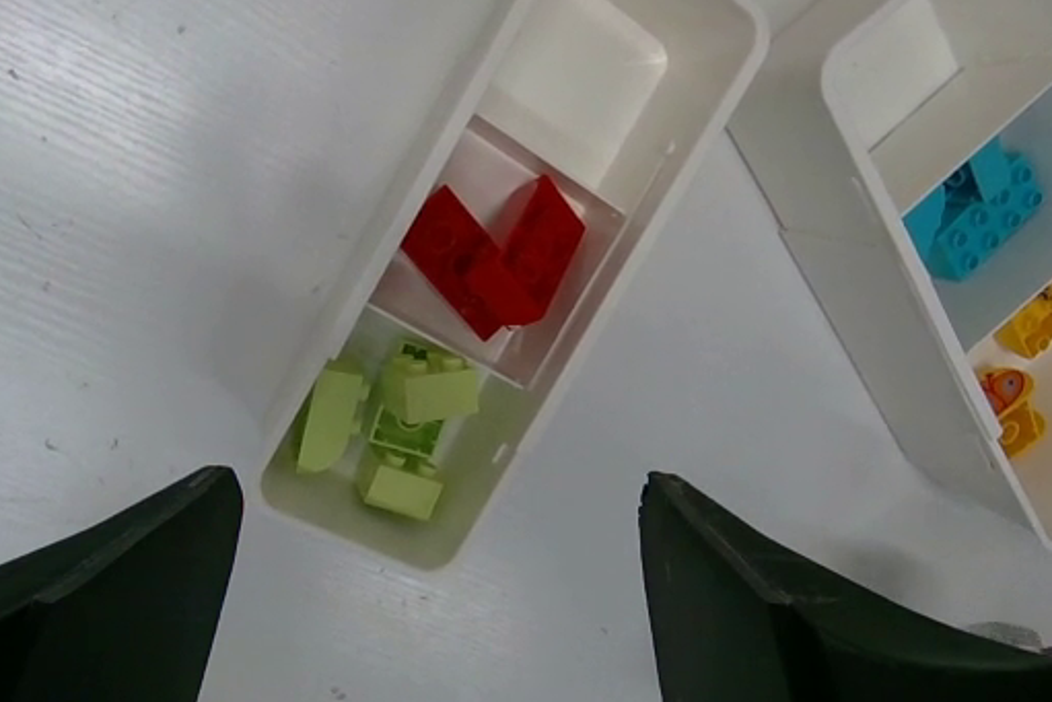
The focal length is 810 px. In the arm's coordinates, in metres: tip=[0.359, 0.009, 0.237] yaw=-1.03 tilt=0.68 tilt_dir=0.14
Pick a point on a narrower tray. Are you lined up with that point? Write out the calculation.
Narrower tray: pixel (711, 25)
Spot straight below the gripper: (296, 310)
Error right in the image ≈ 0.168 m
Error up in the image ≈ 0.117 m
Image right, in the arm's axes = (cos(yaw), sin(yaw)) = (cos(-1.03), sin(-1.03)) = (0.515, -0.857)
Image up, in the arm's axes = (-sin(yaw), cos(yaw)) = (0.857, 0.515)
Move = error right × image right + error up × image up = 0.168 × (0.515, -0.857) + 0.117 × (0.857, 0.515) = (0.187, -0.084) m
Target = tip + move = (0.359, 0.009) + (0.187, -0.084) = (0.546, -0.075) m
Length of the move = √(0.187² + (-0.084)²) = 0.205 m
Lined up (within 0.02 m)? 0.205 ≥ 0.02, so no
